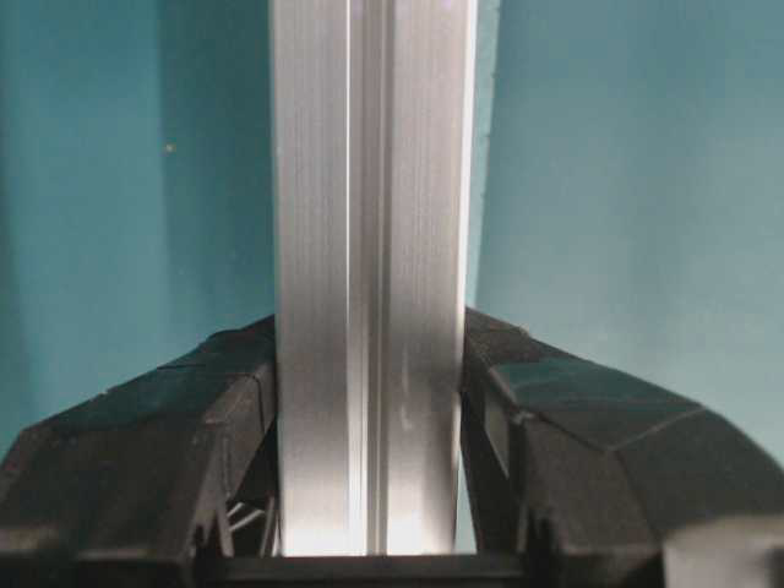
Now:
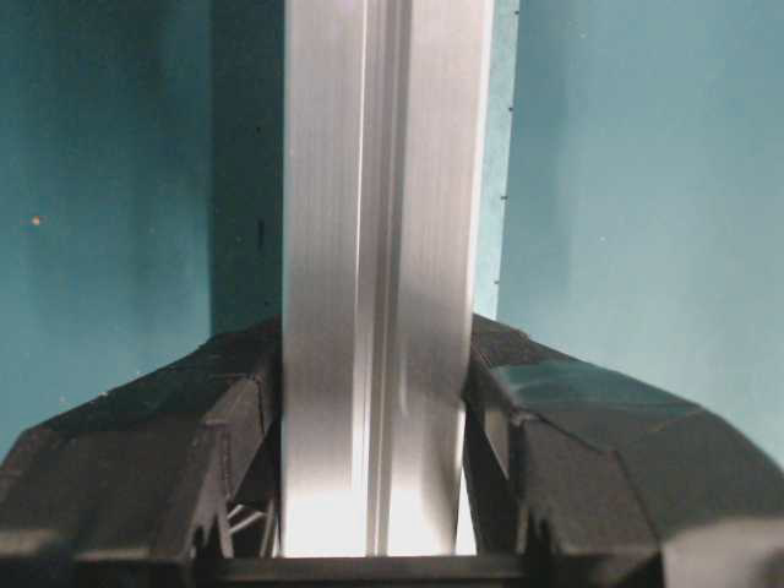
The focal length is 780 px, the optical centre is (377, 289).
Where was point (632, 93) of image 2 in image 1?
[580, 29]
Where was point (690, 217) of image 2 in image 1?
[620, 118]
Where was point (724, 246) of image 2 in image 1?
[644, 139]
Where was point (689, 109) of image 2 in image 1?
[619, 41]
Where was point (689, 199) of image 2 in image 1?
[619, 104]
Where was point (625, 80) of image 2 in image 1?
[575, 20]
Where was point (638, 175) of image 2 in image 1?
[584, 87]
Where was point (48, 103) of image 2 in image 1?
[178, 31]
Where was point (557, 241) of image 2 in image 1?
[527, 134]
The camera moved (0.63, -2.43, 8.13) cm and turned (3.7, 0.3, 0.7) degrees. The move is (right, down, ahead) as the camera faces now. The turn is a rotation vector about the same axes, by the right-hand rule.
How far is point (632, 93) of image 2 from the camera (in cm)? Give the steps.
In image 1: (580, 29)
Lens distortion: small
Corrected for the turn = (580, 29) rotated by (-3.7, -0.3, -0.7) degrees = (569, 82)
Shift in x = 569 − 632 = -63 px
Pixels from centre = 569 − 377 = 192 px
Depth = (focal length × move right − pixels from centre × move ahead) ÷ shift = (780 × 0.63 − 192 × 8.13) ÷ (-63) = (491.4 − 1560.96) ÷ (-63) = -1069.56 ÷ (-63) = 17.0 cm
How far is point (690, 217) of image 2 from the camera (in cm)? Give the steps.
In image 1: (620, 118)
Lens distortion: small
Corrected for the turn = (620, 118) rotated by (-3.7, -0.3, -0.7) degrees = (611, 167)
Shift in x = 611 − 690 = -79 px
Pixels from centre = 611 − 377 = 234 px
Depth = (focal length × move right − pixels from centre × move ahead) ÷ shift = (780 × 0.63 − 234 × 8.13) ÷ (-79) = (491.4 − 1902.42) ÷ (-79) = -1411.02 ÷ (-79) = 17.9 cm
